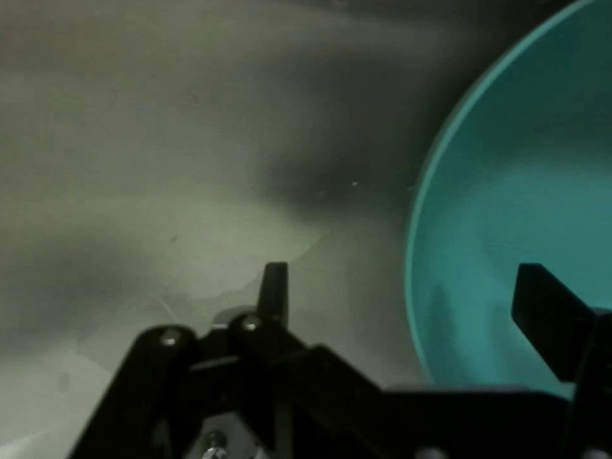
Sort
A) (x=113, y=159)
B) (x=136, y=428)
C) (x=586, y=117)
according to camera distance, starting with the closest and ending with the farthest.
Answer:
(x=136, y=428), (x=586, y=117), (x=113, y=159)

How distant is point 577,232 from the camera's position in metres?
0.208

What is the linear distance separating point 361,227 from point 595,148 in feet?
0.340

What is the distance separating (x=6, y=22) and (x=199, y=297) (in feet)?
0.466

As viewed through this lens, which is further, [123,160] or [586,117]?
[123,160]

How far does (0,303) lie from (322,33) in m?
0.200

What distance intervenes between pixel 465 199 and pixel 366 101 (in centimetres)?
6.0

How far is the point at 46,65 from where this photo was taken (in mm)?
199

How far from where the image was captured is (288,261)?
0.222m

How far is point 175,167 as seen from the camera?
0.690ft

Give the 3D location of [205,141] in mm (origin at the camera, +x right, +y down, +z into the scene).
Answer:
(-44, -39, 207)

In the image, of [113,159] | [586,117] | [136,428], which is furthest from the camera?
[113,159]

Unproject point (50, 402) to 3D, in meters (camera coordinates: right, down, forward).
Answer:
(-0.135, 0.091, 0.249)

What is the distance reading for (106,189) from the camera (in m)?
0.214

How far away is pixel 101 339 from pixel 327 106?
16.0 centimetres

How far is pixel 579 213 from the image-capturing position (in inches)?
8.09

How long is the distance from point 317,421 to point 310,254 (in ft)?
0.454

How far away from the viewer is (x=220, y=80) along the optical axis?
0.199 metres

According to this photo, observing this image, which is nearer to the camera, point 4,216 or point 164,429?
point 164,429

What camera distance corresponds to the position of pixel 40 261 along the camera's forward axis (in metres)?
0.225

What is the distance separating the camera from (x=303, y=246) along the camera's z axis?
220 millimetres

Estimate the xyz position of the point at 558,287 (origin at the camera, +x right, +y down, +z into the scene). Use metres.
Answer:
(0.074, 0.017, 0.137)

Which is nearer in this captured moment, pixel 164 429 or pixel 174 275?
pixel 164 429
